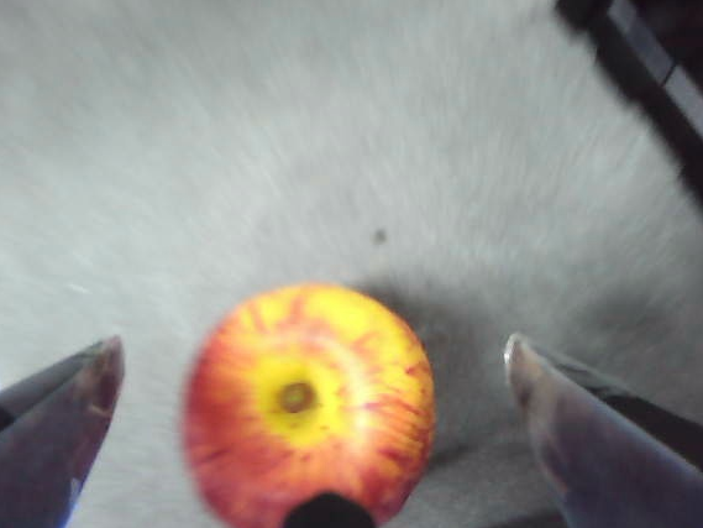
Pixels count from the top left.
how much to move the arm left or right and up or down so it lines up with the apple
Roughly 3 mm left and 11 mm down.
